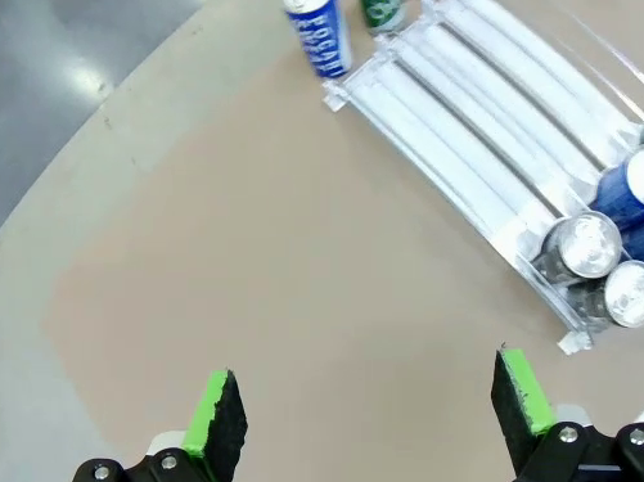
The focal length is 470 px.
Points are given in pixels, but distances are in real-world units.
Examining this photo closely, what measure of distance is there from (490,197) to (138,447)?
1.633 feet

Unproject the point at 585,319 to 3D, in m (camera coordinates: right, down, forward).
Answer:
(0.241, 0.072, 0.376)

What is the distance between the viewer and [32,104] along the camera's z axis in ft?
5.860

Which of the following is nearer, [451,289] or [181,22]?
[451,289]

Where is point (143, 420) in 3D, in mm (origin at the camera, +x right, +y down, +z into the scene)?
(-216, 217, 507)

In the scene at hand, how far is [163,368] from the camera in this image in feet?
1.674

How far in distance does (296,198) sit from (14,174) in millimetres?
1838

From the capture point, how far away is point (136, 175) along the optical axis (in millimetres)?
1577

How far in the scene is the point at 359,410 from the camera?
45.6 centimetres

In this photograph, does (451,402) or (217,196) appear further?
(217,196)

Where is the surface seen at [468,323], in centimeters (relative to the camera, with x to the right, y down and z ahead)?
(14.6, 8.2, 44.6)

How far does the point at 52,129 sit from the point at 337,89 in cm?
172.7

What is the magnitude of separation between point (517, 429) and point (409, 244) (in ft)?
1.208

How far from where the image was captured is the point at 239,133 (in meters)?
0.532

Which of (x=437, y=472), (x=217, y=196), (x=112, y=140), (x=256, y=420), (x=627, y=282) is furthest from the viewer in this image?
(x=112, y=140)

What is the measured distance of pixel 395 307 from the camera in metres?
0.464

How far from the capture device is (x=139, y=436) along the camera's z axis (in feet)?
1.655

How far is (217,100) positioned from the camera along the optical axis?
1549 millimetres

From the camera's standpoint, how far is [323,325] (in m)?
0.478

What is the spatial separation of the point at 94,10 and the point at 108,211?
3.325 feet

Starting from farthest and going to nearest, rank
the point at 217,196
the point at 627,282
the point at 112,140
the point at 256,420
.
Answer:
the point at 112,140 > the point at 217,196 > the point at 256,420 > the point at 627,282

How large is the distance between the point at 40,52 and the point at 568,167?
230.2 centimetres
